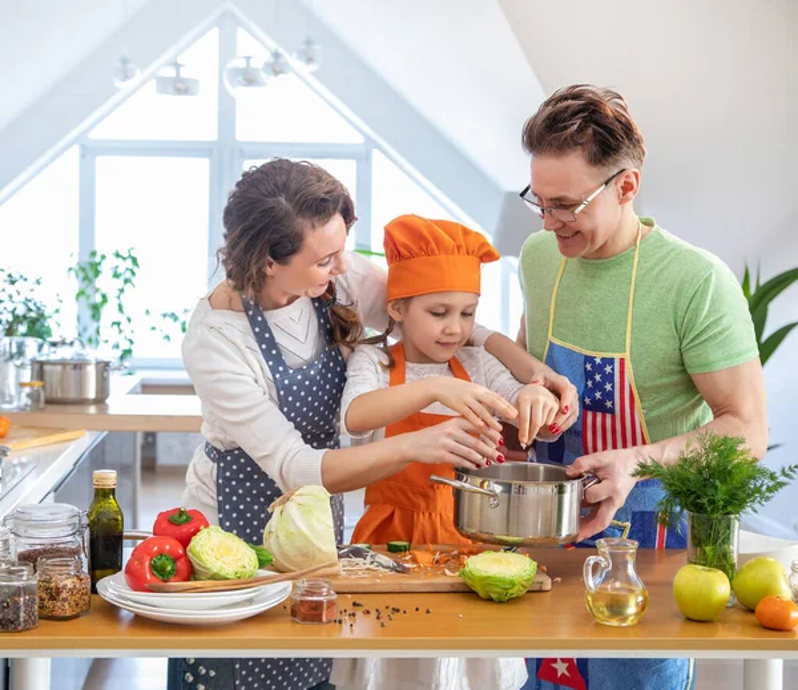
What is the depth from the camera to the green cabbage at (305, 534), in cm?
190.7
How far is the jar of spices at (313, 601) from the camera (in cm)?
173.6
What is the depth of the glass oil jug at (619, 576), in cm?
174.2
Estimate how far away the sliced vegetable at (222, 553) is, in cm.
176.4
